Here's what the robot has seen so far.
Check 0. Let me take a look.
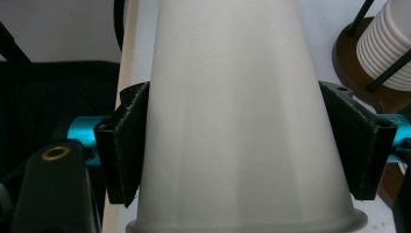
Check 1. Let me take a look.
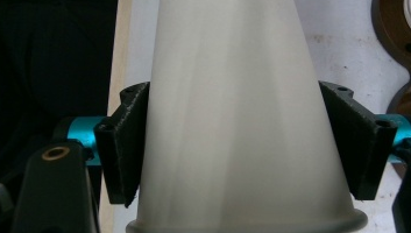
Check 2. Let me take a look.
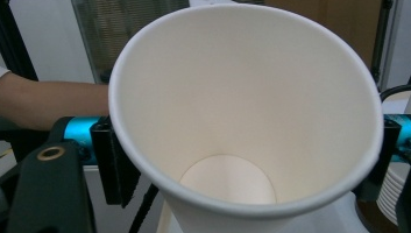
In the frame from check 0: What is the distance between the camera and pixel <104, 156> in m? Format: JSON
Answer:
{"value_m": 0.075}
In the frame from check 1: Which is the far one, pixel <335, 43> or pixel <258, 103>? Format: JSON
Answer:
{"value": "pixel <335, 43>"}
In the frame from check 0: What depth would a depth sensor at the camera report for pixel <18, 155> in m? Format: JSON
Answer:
{"value_m": 0.338}
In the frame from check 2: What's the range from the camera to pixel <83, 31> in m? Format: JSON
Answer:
{"value_m": 2.572}
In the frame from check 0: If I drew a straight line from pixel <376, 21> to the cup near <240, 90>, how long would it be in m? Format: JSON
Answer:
{"value_m": 0.215}
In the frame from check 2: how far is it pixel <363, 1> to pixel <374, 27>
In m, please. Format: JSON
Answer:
{"value_m": 0.219}
